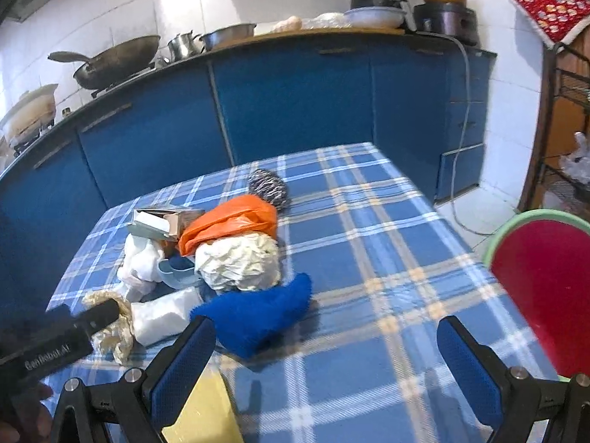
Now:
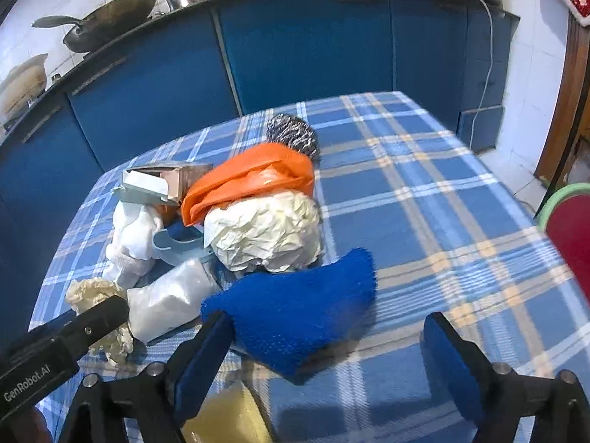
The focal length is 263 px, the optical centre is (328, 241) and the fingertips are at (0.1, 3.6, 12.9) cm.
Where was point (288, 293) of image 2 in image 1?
[250, 302]
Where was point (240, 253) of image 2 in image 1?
[219, 276]
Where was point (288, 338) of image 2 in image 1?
[248, 338]
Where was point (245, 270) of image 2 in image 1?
[223, 289]
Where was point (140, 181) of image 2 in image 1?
[148, 220]
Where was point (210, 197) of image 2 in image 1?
[200, 235]
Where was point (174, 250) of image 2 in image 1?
[174, 276]
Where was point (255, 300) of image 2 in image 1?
[227, 307]
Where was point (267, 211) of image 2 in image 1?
[239, 246]
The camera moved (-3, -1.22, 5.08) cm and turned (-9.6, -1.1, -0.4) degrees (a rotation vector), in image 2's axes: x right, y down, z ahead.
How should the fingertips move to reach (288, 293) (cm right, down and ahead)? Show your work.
Same point in image 1: (250, 302)
Lens distortion: too large to triangulate
Depth by eye: about 11.7 cm
Right of the camera = (x - centre x) * depth / focal length = (288 - 328) * 11.7 / 263 = -1.8 cm
Down from the camera = (y - centre y) * depth / focal length = (293 - 241) * 11.7 / 263 = 2.3 cm
Offset = (right, down, depth) - fingertips = (-1.8, 2.3, 11.7) - (0.1, 3.6, 12.9) = (-1.9, -1.3, -1.2) cm
Between the fingers? maybe
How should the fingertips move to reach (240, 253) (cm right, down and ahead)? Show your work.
Same point in image 1: (219, 276)
Lens distortion: too large to triangulate
Depth by eye: about 13.2 cm
Right of the camera: about -4.6 cm
Down from the camera: about 0.6 cm
Offset = (right, down, depth) - fingertips = (-4.6, 0.6, 13.2) - (0.1, 3.6, 12.9) = (-4.7, -3.0, 0.3) cm
Between the fingers? no
